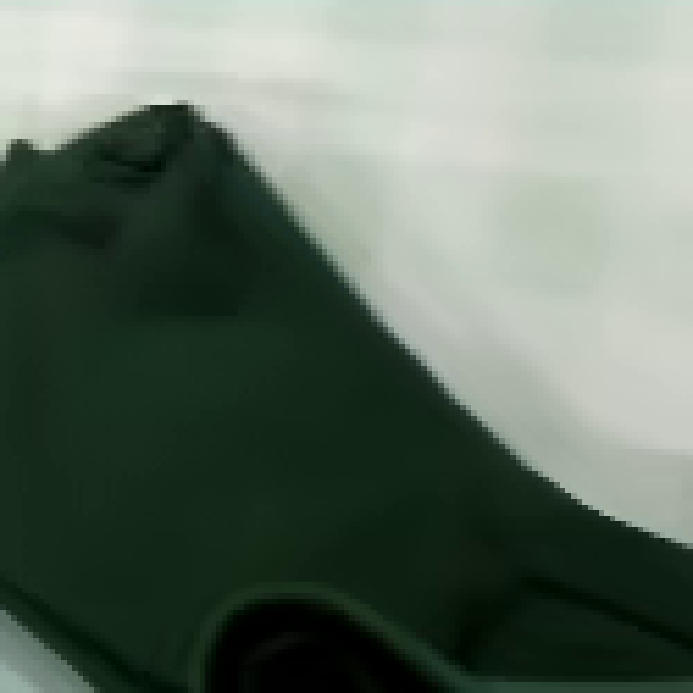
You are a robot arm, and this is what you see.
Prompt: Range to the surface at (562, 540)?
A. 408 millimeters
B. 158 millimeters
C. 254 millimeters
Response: A

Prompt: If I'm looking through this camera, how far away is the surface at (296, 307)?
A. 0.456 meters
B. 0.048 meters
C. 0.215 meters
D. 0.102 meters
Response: A

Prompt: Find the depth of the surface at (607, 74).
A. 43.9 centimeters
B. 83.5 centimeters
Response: A

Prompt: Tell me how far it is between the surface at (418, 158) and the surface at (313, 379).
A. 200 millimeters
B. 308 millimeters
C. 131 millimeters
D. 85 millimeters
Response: D

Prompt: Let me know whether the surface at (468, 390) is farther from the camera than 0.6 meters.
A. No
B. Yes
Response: A

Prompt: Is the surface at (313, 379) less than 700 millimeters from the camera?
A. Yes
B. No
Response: A

